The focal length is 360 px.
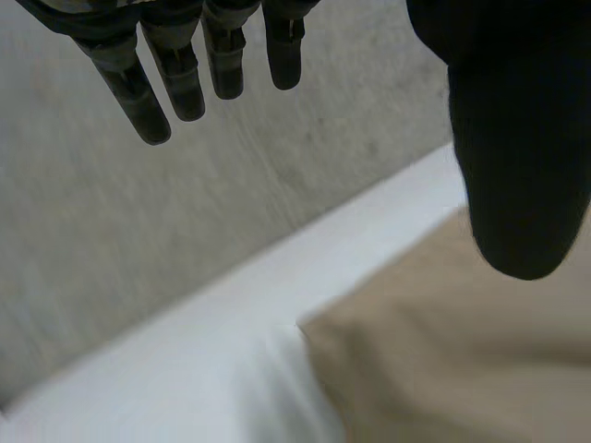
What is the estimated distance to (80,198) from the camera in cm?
61.7

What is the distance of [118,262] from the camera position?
0.663m

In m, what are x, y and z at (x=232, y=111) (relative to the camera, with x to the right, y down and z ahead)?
(-0.122, -0.216, 0.688)

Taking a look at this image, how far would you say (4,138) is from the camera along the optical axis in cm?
55.8

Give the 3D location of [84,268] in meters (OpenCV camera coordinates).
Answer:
(-0.378, 0.078, 0.642)

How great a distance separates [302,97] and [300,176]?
16.1 centimetres

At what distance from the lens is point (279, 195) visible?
76.2cm

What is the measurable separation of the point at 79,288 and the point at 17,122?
0.291m

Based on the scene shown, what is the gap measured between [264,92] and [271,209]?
0.234 meters

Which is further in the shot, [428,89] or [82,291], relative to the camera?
[428,89]

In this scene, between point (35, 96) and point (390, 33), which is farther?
point (390, 33)

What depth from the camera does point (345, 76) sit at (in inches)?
30.15

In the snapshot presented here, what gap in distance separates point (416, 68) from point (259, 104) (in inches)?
15.53

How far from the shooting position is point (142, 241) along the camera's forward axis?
0.672 metres

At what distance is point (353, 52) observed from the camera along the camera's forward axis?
0.761 meters

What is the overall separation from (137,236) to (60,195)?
0.140 meters

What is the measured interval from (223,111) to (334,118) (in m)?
0.240

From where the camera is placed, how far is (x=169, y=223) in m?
0.685

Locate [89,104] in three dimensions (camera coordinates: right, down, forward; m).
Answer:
(-0.342, -0.198, 0.593)

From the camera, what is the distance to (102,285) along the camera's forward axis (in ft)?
2.137
